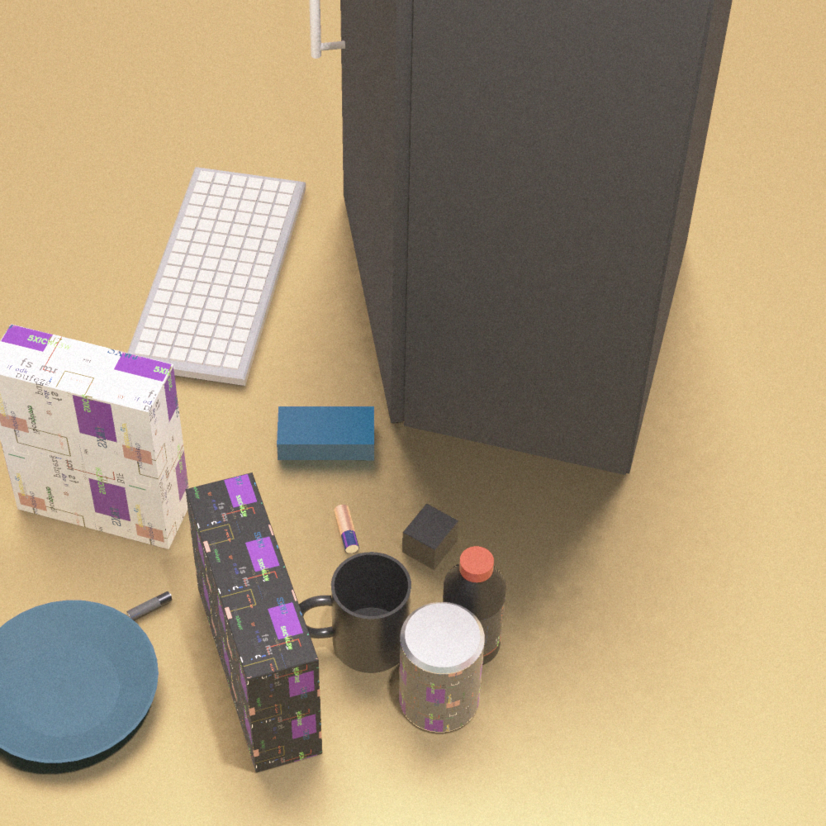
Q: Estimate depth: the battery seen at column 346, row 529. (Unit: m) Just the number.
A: 1.81
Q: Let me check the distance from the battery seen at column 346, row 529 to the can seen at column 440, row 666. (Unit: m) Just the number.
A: 0.25
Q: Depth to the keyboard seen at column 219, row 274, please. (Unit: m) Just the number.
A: 2.02
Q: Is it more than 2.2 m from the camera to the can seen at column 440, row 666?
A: No
